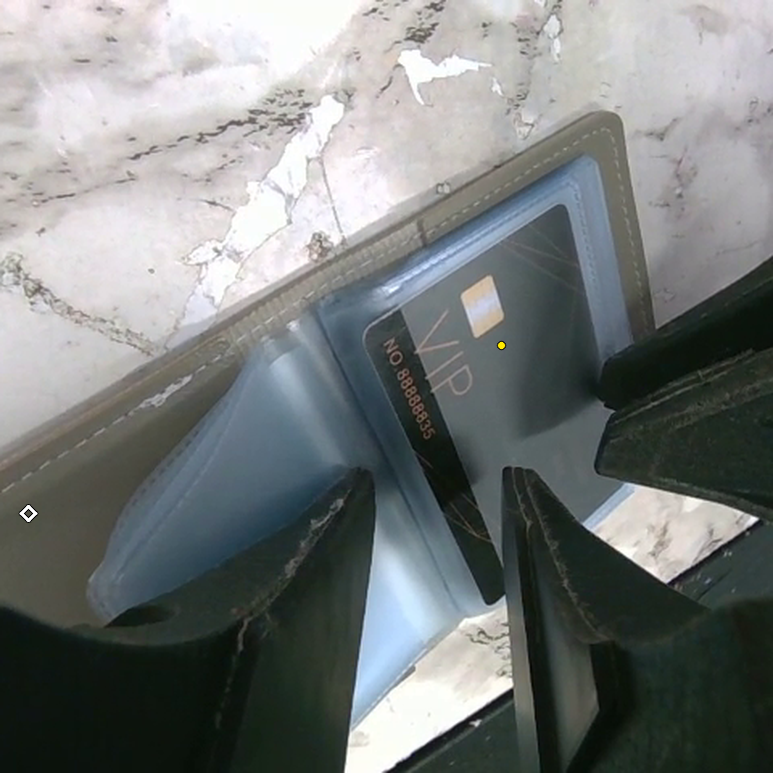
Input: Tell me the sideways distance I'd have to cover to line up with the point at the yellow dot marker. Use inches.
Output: right: 0.5 inches
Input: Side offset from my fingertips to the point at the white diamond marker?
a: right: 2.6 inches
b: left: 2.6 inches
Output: b
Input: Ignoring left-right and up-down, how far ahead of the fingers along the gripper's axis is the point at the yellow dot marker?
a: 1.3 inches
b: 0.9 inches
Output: b
